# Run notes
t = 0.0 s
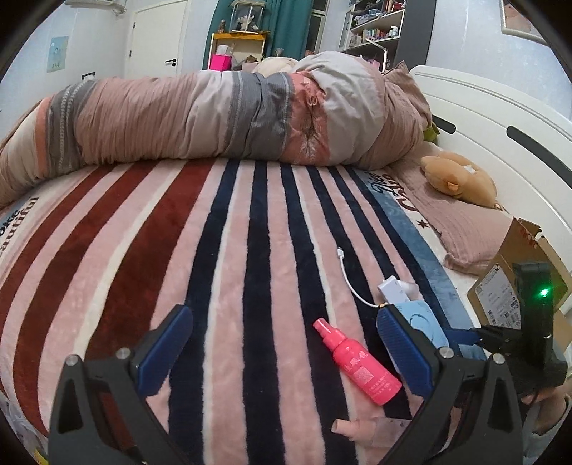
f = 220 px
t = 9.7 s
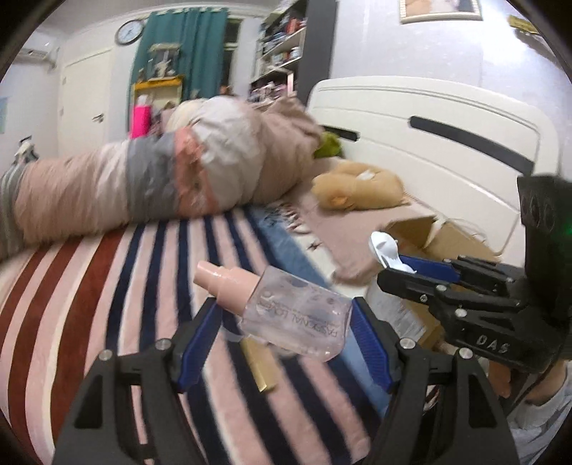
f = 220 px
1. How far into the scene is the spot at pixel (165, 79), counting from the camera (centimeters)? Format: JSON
{"answer_cm": 176}
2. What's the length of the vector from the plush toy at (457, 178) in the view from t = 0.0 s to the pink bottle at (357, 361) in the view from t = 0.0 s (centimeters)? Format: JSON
{"answer_cm": 52}
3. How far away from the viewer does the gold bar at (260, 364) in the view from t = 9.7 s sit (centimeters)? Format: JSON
{"answer_cm": 26}
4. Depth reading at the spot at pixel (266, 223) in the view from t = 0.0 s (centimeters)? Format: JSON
{"answer_cm": 36}
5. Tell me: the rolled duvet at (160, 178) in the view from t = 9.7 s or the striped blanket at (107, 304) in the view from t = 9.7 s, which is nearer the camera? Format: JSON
{"answer": "striped blanket"}
